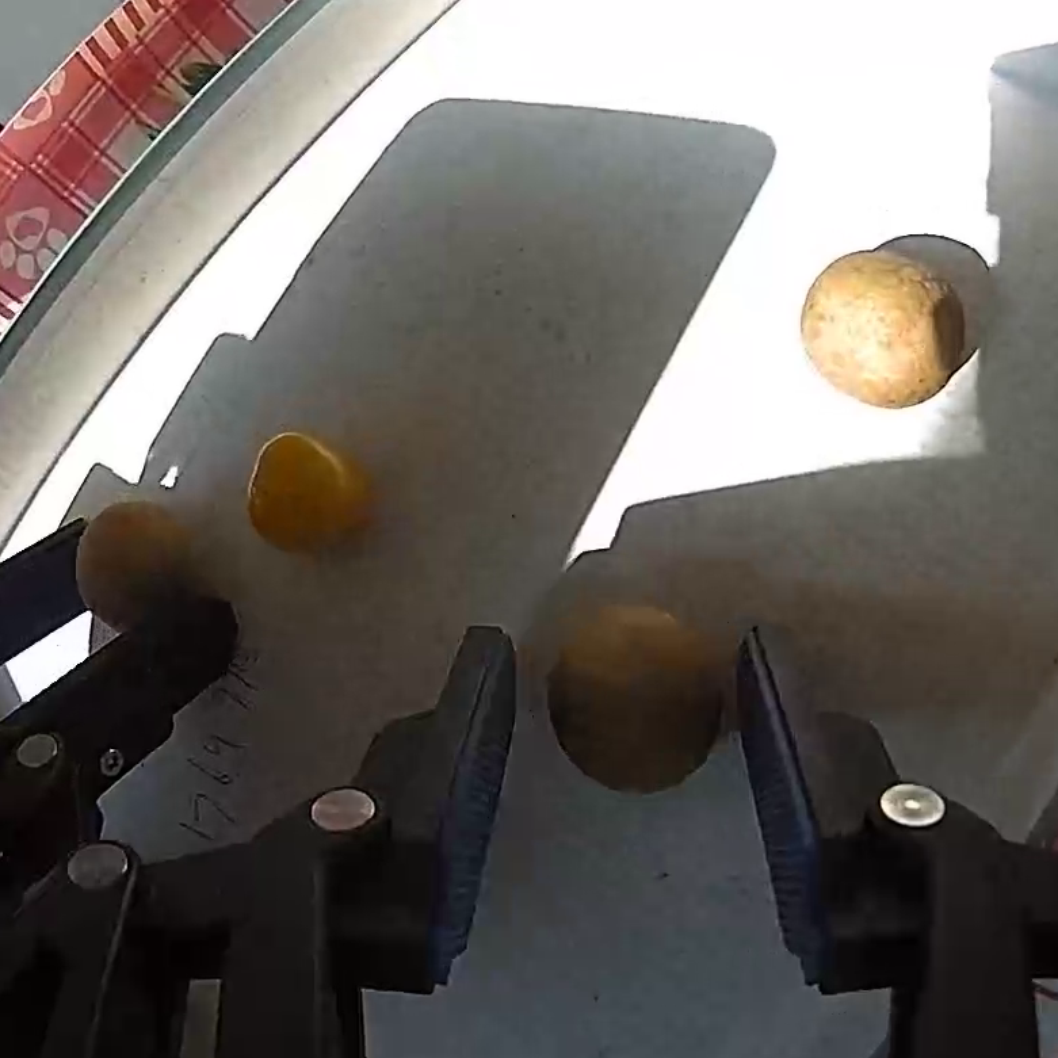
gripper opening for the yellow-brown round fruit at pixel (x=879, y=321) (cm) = 2.6
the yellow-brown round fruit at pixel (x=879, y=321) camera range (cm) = 12.2
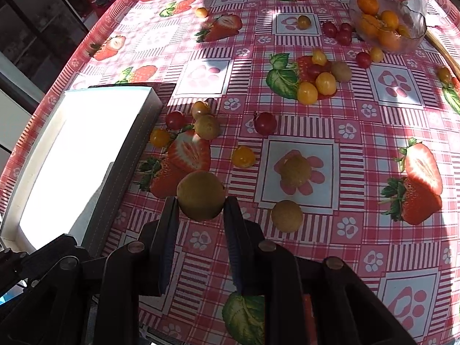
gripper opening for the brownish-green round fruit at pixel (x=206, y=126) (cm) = 2.6
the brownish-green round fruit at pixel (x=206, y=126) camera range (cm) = 22.3
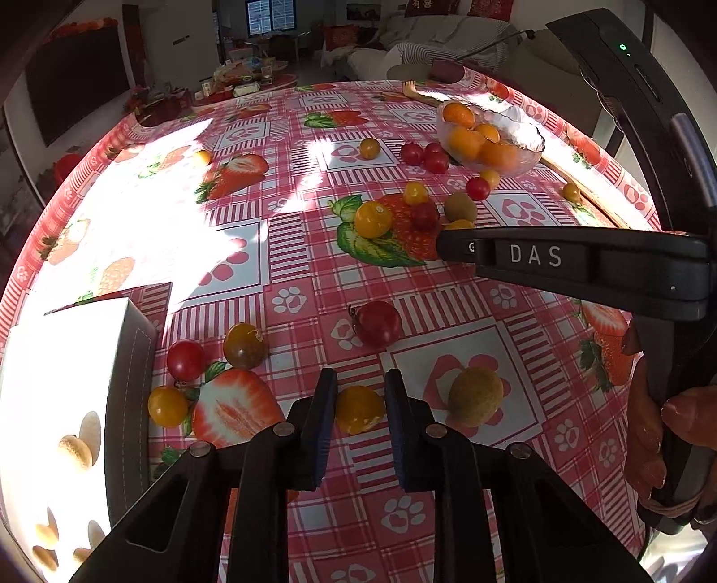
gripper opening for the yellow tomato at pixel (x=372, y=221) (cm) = 2.5
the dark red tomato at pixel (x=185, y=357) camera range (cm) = 11.5
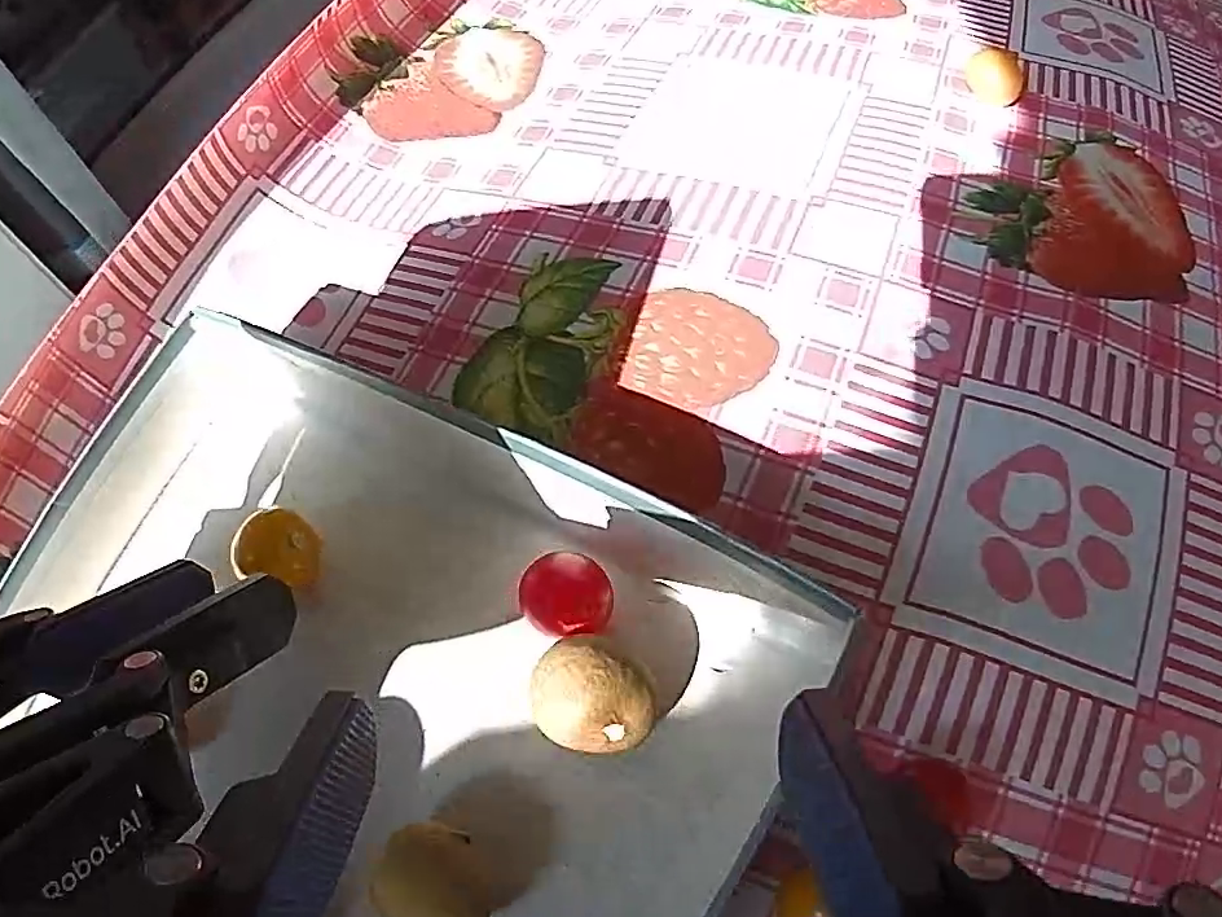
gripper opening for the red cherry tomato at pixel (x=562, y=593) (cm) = 2.1
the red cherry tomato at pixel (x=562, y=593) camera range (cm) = 17.3
